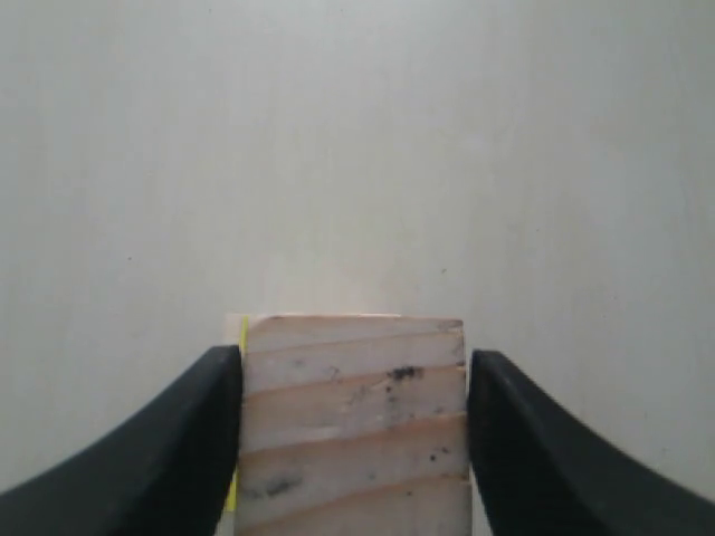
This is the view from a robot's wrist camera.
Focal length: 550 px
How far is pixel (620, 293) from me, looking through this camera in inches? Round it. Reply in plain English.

Approximately 13 in.

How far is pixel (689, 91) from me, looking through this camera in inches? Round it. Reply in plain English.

Approximately 15 in.

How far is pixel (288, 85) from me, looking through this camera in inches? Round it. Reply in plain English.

Approximately 14 in.

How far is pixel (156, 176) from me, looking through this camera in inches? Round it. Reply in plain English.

Approximately 13 in.

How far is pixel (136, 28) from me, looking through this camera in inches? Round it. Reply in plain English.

Approximately 15 in.

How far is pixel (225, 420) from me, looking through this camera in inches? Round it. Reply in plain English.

Approximately 4 in.

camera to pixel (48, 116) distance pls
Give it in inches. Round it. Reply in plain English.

The camera is 14 in from pixel (48, 116).

